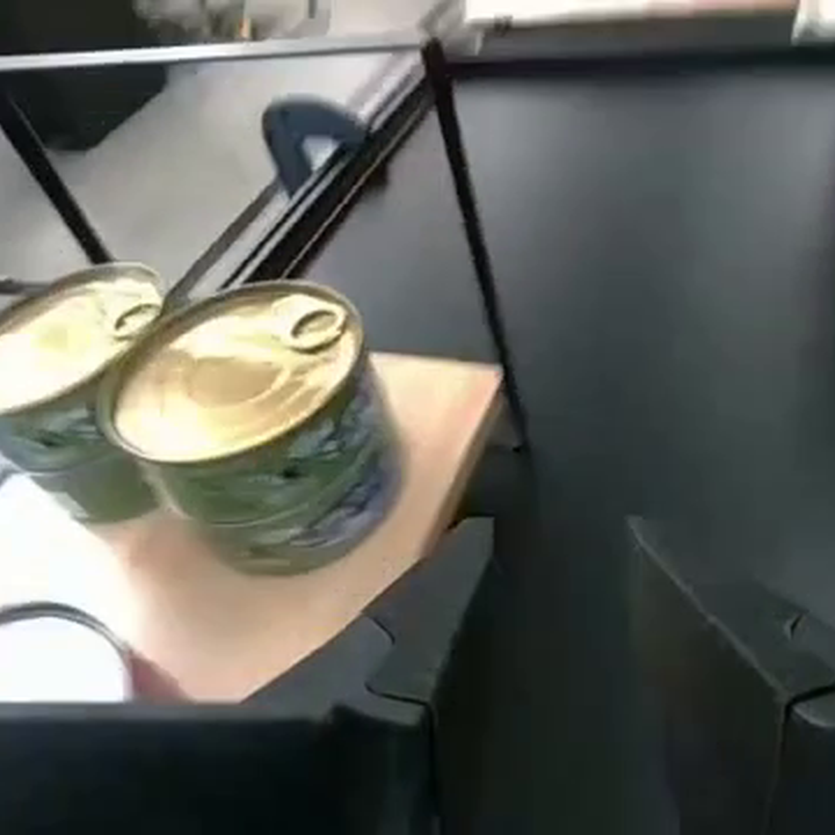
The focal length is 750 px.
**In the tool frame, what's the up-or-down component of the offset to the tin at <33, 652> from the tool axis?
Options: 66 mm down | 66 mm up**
66 mm down

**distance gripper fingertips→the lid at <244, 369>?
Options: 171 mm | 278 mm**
171 mm

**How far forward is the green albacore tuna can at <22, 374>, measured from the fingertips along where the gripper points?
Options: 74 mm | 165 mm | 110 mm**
165 mm

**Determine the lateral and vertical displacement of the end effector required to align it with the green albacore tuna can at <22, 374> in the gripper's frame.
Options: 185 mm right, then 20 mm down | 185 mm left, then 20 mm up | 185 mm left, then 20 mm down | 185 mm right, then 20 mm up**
185 mm left, then 20 mm down

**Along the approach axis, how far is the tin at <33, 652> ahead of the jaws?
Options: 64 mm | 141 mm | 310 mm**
64 mm

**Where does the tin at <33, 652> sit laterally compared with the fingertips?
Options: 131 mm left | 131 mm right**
131 mm left

